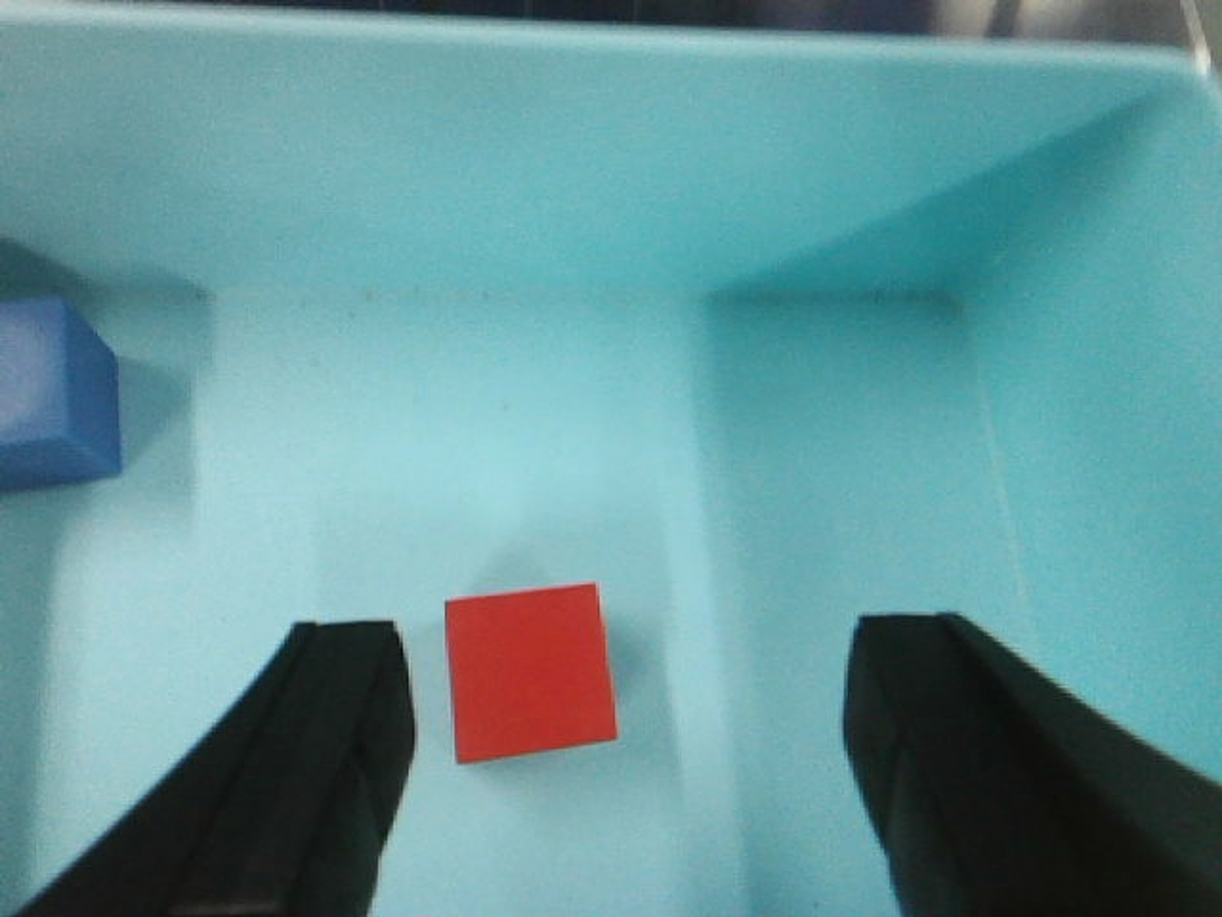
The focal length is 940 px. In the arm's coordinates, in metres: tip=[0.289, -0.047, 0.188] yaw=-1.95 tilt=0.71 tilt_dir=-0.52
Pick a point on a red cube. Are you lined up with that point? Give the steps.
Red cube: at (531, 669)
Going straight down, the gripper lands at: (549, 699)
Gap right in the image ≈ -0.004 m
Gap up in the image ≈ 0.006 m
Image right, in the arm's axes = (cos(yaw), sin(yaw)) = (cos(-1.95), sin(-1.95)) = (-0.370, -0.929)
Image up, in the arm's axes = (-sin(yaw), cos(yaw)) = (0.929, -0.370)
Move = gap right × image right + gap up × image up = -0.004 × (-0.370, -0.929) + 0.006 × (0.929, -0.370) = (0.007, 0.001) m
Target = tip + move = (0.289, -0.047) + (0.007, 0.001) = (0.296, -0.046) m
Length of the move = √(0.007² + 0.001²) = 0.007 m
Lined up (within 0.02 m)? 0.007 < 0.02, so yes
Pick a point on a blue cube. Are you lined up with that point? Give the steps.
Blue cube: at (48, 392)
Going straight down, the gripper lands at: (549, 699)
Gap right in the image ≈ -0.117 m
Gap up in the image ≈ 0.066 m
Image right, in the arm's axes = (cos(yaw), sin(yaw)) = (cos(-1.95), sin(-1.95)) = (-0.370, -0.929)
Image up, in the arm's axes = (-sin(yaw), cos(yaw)) = (0.929, -0.370)
Move = gap right × image right + gap up × image up = -0.117 × (-0.370, -0.929) + 0.066 × (0.929, -0.370) = (0.105, 0.084) m
Target = tip + move = (0.289, -0.047) + (0.105, 0.084) = (0.394, 0.037) m
Length of the move = √(0.105² + 0.084²) = 0.134 m
Lined up (within 0.02 m)? 0.134 ≥ 0.02, so no
